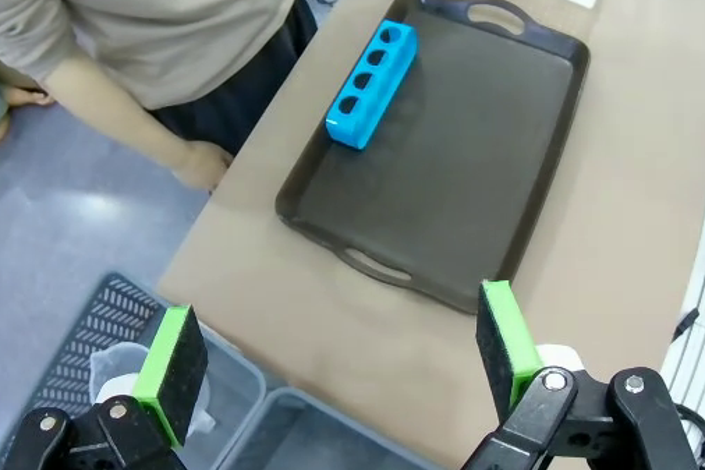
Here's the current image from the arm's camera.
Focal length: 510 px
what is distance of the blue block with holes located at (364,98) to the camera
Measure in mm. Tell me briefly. Somewhere near 594 mm.
